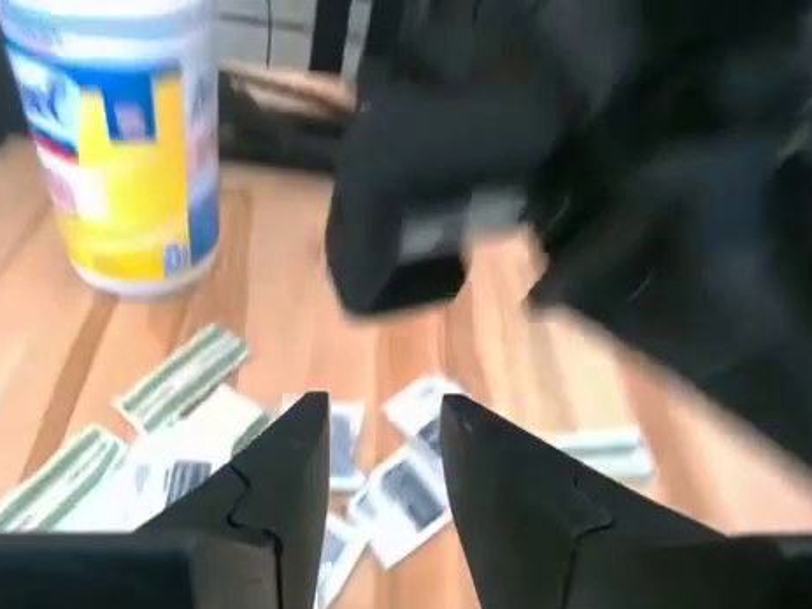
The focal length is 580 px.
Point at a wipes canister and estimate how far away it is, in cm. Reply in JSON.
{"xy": [114, 67], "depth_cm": 25.0}
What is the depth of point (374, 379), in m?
0.354
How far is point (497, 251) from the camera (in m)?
0.443
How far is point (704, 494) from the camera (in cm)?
33.8
